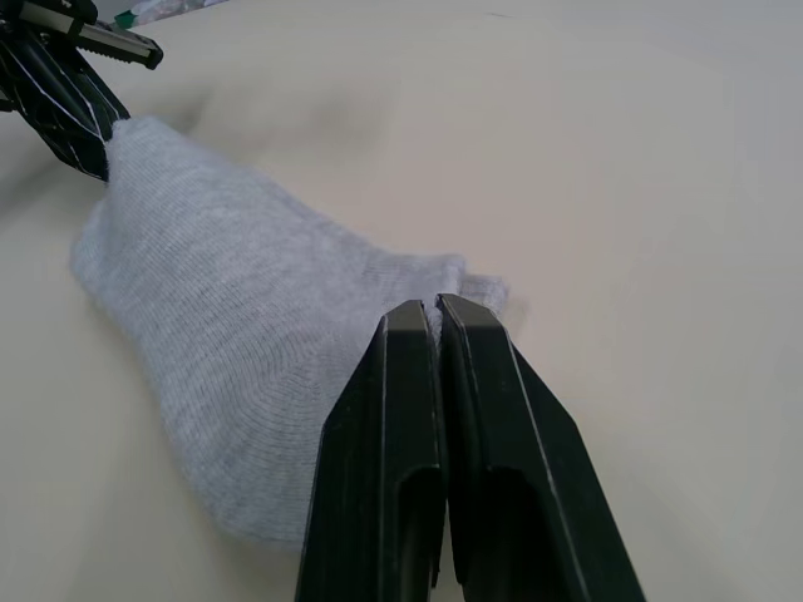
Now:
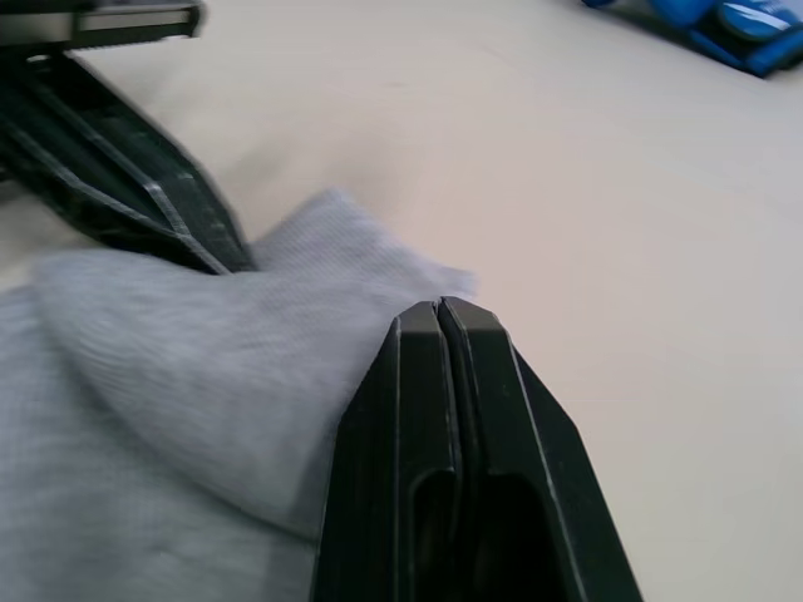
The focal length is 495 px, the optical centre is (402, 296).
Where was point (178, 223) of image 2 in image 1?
moved
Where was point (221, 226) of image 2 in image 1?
moved
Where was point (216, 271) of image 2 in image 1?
moved
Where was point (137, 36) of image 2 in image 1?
moved
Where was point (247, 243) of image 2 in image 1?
moved
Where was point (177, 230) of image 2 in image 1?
moved
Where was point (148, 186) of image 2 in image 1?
moved
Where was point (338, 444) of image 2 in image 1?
on the gripper
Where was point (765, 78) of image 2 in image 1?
out of view
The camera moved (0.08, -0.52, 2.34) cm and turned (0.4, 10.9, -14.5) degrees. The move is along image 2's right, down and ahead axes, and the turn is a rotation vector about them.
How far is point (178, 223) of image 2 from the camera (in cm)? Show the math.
Match in image 1: it moved, so can't triangulate
Depth ≈ 10.7 cm
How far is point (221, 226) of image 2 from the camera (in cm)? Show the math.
Match in image 1: it moved, so can't triangulate
Depth ≈ 11.3 cm
